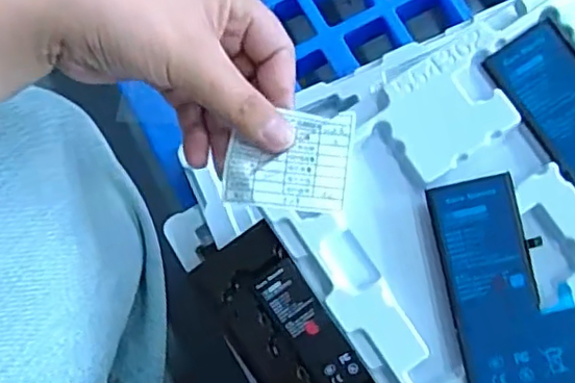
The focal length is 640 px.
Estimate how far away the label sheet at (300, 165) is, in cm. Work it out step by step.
Edges: (224, 159), (349, 159)
Actual size ~ 5.9 cm
Apparent size = 349 - 224 = 125 px
Distance from the camera = focal length * actual size / apparent size = 640 * 5.9 / 125 = 30.2 cm
